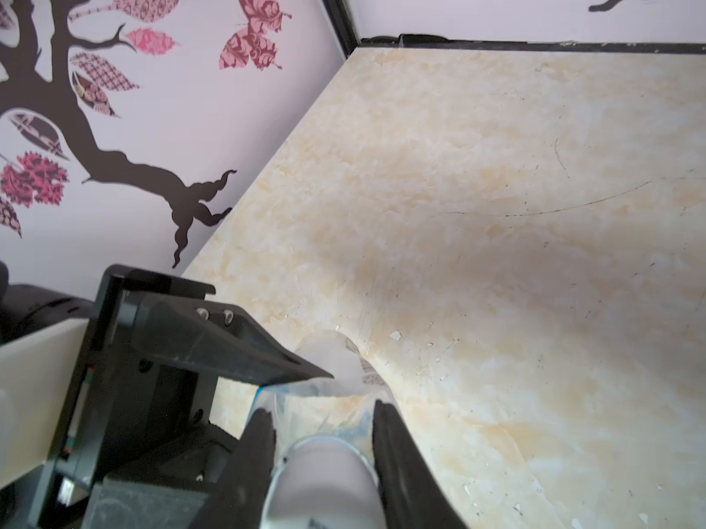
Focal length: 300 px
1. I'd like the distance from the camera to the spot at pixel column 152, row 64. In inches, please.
18.2
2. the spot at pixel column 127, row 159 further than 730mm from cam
no
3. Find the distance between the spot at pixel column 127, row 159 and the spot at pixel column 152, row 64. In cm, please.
16.1
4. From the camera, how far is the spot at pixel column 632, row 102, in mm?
378
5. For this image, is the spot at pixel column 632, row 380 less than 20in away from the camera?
yes
